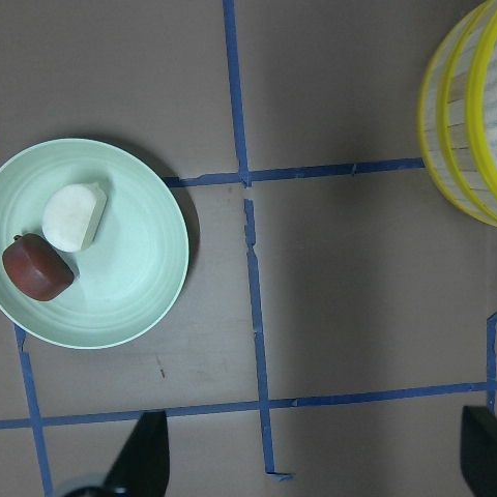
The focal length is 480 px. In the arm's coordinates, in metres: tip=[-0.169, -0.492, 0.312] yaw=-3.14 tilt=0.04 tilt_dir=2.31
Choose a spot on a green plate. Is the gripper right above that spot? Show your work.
Green plate: pixel (132, 271)
Where the gripper would land: (280, 262)
Error right in the picture ≈ -0.148 m
Error up in the picture ≈ -0.006 m
Picture right, in the arm's axes = (cos(yaw), sin(yaw)) = (cos(-3.14), sin(-3.14)) = (-1.000, -0.002)
Picture up, in the arm's axes = (-sin(yaw), cos(yaw)) = (0.002, -1.000)
Move = error right × picture right + error up × picture up = -0.148 × (-1.000, -0.002) + (-0.006) × (0.002, -1.000) = (0.148, 0.006) m
Goal = tip + move = (-0.169, -0.492) + (0.148, 0.006) = (-0.021, -0.486) m
Length of the move = √(0.148² + 0.006²) = 0.148 m
Lined up (within 0.02 m)? 0.148 ≥ 0.02, so no
